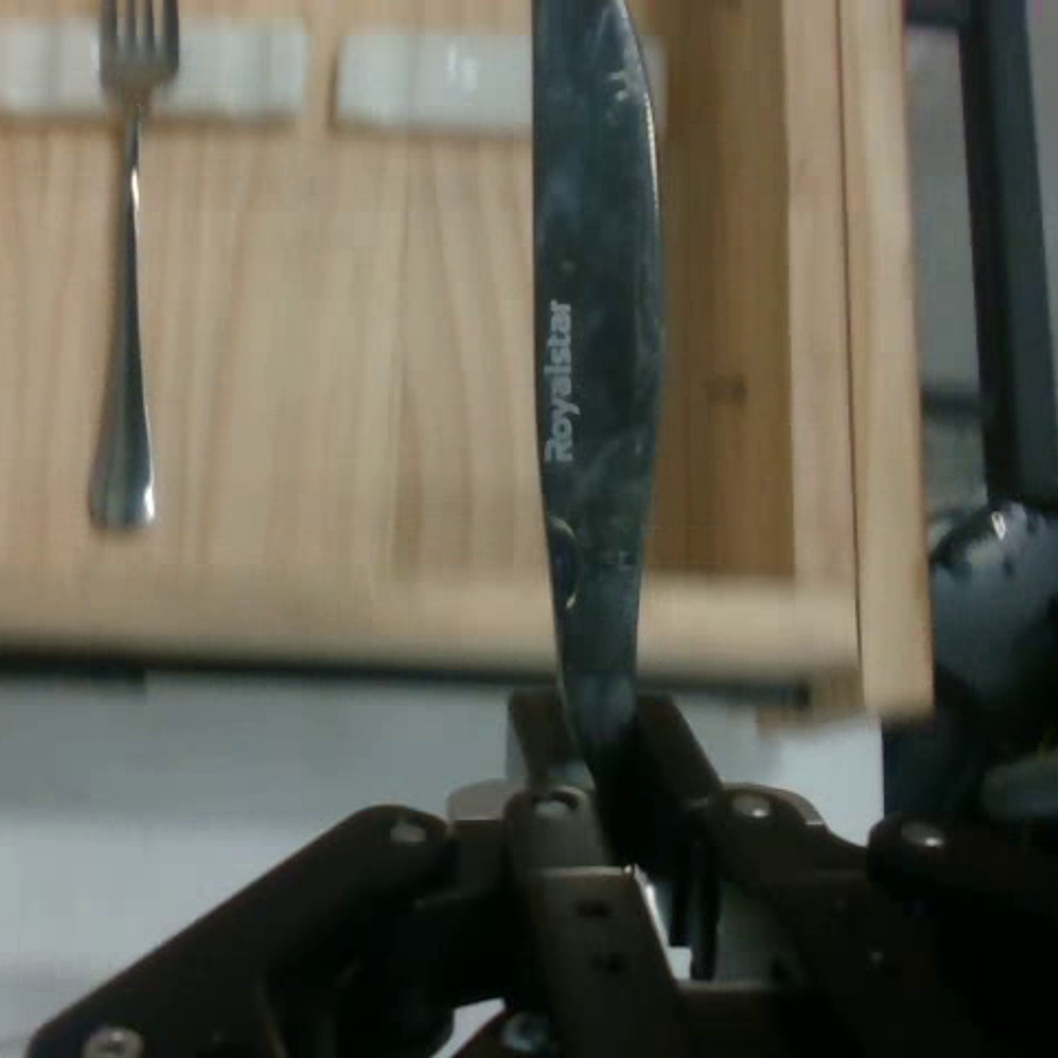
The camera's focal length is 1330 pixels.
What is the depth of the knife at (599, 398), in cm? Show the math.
True span ≈ 1.4 cm
Edges: (539, 400), (658, 398)
Apparent span = sqrt((658 - 539)^2 + (400 - 398)^2) = 119 px
Depth = focal length * true span / apparent span = 1330 * 1.4 / 119 = 15.6 cm
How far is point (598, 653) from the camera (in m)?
0.169
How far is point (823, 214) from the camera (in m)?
0.381
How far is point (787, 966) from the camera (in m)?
0.107
